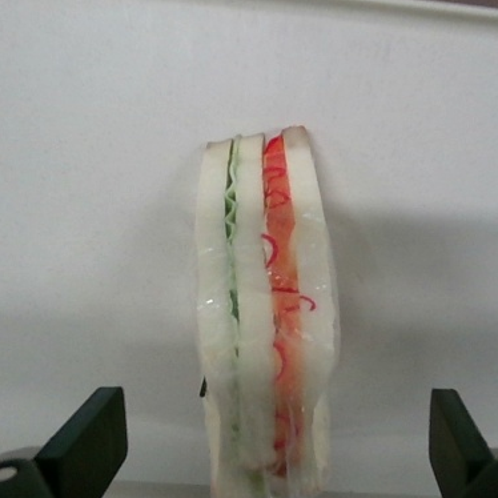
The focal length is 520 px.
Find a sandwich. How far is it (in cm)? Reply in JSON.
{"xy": [265, 330], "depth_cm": 18.1}
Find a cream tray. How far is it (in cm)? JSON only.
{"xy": [52, 171], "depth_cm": 23.5}
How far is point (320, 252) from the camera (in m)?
0.197
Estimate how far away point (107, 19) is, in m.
0.223
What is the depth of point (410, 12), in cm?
22.8
